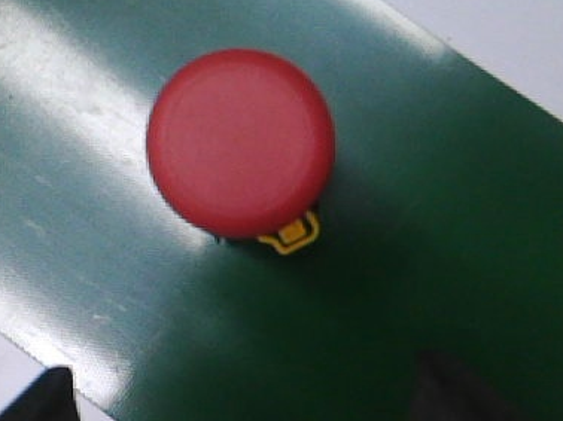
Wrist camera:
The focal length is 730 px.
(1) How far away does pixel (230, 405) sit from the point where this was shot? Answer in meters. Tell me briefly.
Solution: Pixel (230, 405) sits 0.216 meters from the camera.
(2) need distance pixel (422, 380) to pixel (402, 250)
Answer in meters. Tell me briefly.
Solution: The estimated distance from pixel (402, 250) to pixel (422, 380) is 0.111 meters.
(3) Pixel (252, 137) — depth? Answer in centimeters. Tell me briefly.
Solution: Pixel (252, 137) is at a depth of 8.4 centimeters.
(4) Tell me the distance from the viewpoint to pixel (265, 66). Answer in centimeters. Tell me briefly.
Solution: Pixel (265, 66) has a depth from the camera of 8.4 centimeters.
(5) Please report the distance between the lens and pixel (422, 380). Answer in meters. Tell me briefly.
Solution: The z-distance from the camera to pixel (422, 380) is 0.109 meters.
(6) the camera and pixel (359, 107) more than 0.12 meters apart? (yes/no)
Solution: Yes.
